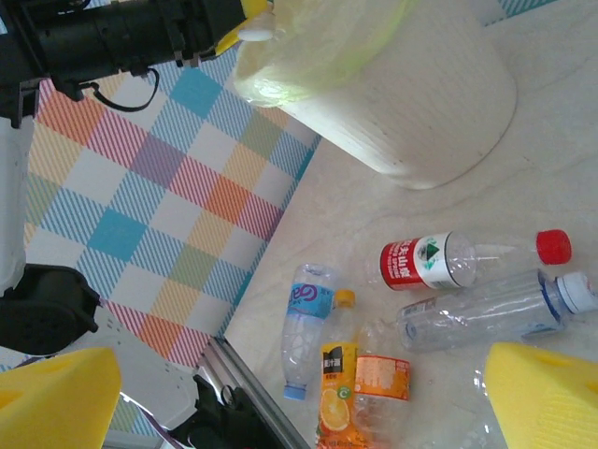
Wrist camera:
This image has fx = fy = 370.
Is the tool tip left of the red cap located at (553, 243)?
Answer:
Yes.
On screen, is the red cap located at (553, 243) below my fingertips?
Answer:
No.
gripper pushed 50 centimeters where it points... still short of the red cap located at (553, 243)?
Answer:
No.
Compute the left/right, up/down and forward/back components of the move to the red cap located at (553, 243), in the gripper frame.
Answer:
Right by 23.1 centimeters, then down by 8.7 centimeters, then forward by 22.1 centimeters.
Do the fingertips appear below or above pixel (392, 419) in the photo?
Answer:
Above.
